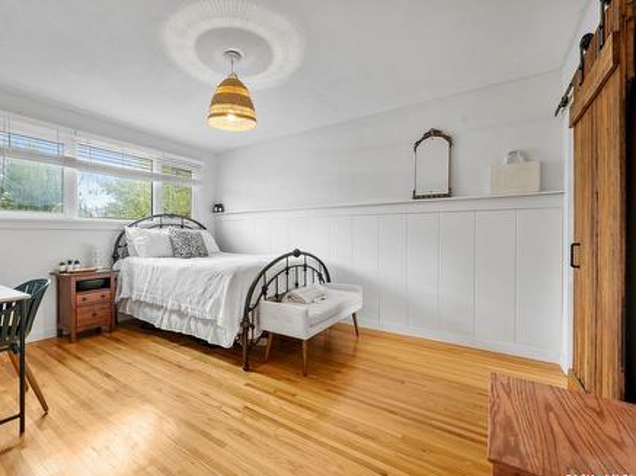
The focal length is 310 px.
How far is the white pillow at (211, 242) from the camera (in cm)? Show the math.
Opposite edges: (206, 230), (214, 254)
True size ≈ 38.0 cm
Size in pixels = sqrt((214 - 206)^2 + (254 - 230)^2) = 25 px
Distance from the camera = focal length * true size / size in pixels = 310 * 38.0 / 25 = 471.2 cm
